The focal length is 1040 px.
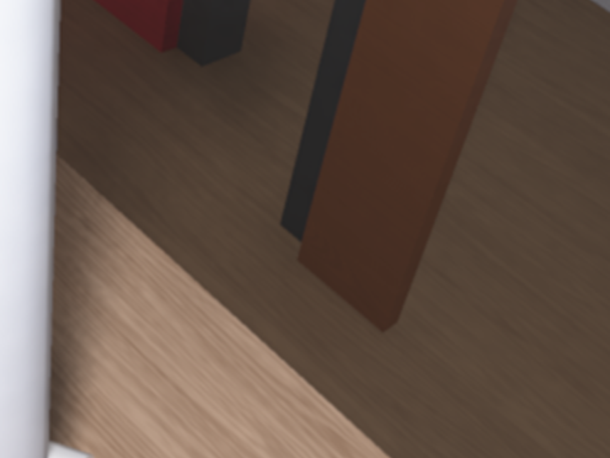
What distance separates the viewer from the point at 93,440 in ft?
2.472

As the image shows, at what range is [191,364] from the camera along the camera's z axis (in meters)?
0.818

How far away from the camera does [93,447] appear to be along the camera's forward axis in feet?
2.459

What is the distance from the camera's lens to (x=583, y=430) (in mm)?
1977

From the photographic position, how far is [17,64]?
32.7 cm

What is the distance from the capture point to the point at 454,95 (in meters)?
1.678
